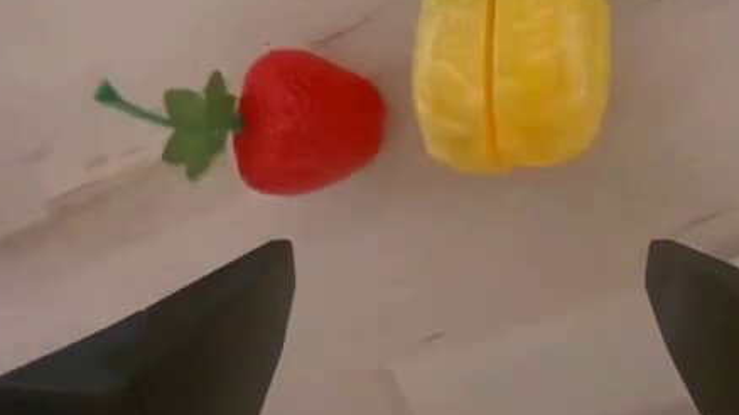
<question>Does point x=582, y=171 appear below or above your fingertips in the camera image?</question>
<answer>above</answer>
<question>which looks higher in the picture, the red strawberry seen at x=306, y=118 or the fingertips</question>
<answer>the red strawberry seen at x=306, y=118</answer>
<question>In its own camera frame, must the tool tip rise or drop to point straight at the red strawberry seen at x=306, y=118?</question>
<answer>up</answer>
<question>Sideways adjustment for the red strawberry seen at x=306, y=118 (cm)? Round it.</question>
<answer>4 centimeters left</answer>
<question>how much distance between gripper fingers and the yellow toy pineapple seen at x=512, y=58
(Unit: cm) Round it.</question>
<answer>around 4 centimeters</answer>
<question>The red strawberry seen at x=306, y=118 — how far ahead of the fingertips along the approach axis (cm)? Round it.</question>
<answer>around 4 centimeters</answer>
